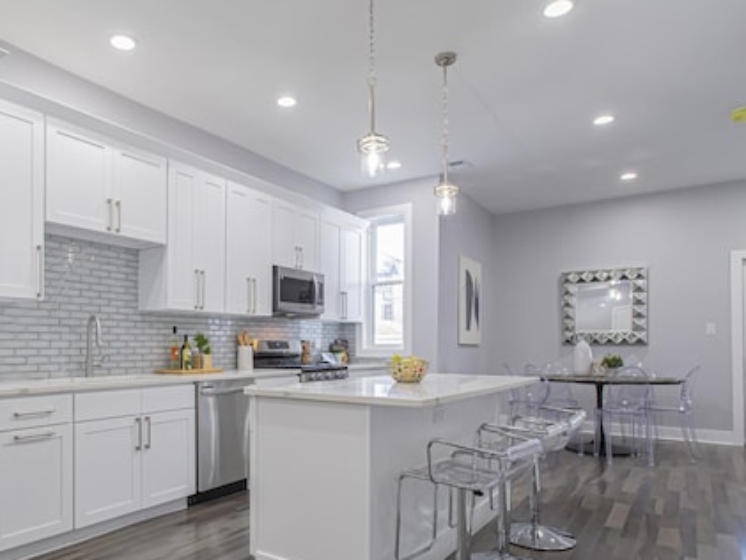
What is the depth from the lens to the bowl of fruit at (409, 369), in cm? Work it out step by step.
Opposite edges: (390, 368), (428, 368)
True size across the view ≈ 20.7 cm
Size in the image = 428 - 390 = 38 px
Focal length ≈ 540 px
Distance from the camera = focal length · true size / size in the image = 540 · 20.7 / 38 = 294.2 cm
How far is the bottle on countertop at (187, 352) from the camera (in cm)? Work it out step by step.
Opposite edges: (185, 335), (186, 370)
True size across the view ≈ 28.2 cm
Size in the image = √((186 - 185)² + (370 - 335)²) = 35 px
Distance from the camera = focal length · true size / size in the image = 540 · 28.2 / 35 = 435.1 cm
